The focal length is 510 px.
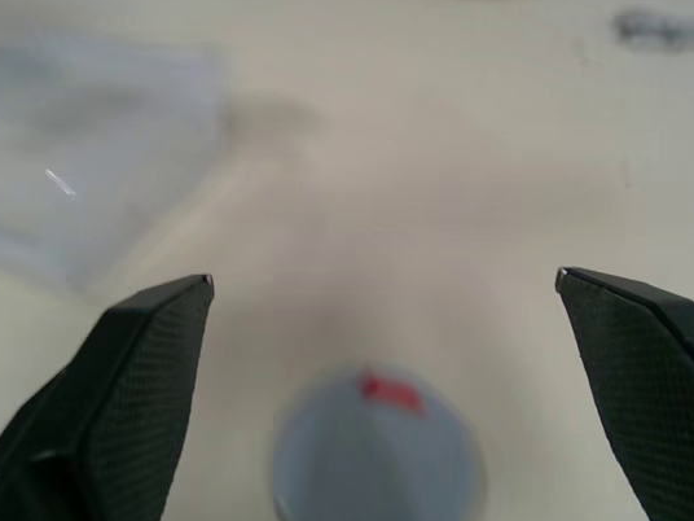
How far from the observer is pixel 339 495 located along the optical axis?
0.411ft

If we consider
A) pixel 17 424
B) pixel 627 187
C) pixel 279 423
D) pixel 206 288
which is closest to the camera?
pixel 17 424

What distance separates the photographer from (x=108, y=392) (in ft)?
0.202

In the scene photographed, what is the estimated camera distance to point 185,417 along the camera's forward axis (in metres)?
0.085

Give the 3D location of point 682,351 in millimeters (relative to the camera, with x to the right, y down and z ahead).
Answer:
(44, 12, 67)

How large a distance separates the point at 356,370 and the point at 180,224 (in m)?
0.113

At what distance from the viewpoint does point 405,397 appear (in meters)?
0.140

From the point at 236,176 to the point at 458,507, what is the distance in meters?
0.178

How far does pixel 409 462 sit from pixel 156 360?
0.081 m

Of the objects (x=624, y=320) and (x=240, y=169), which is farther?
(x=240, y=169)

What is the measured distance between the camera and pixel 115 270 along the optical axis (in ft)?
0.641

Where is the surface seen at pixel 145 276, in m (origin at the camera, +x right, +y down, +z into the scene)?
(-0.076, 0.006, 0.192)

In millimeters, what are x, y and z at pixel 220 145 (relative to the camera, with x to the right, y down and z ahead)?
(-66, -60, 265)

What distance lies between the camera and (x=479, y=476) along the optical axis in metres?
0.136

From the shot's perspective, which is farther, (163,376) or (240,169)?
(240,169)

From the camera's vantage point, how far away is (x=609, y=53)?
1.221 ft

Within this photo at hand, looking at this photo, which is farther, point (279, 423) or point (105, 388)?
point (279, 423)

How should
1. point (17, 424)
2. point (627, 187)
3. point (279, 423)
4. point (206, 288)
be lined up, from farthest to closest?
point (627, 187)
point (279, 423)
point (206, 288)
point (17, 424)

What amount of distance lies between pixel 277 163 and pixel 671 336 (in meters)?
0.210

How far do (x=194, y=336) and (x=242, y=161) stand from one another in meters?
0.177

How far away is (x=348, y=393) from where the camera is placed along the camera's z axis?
0.140m

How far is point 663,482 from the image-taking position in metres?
0.071

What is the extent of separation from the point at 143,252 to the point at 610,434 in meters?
0.177
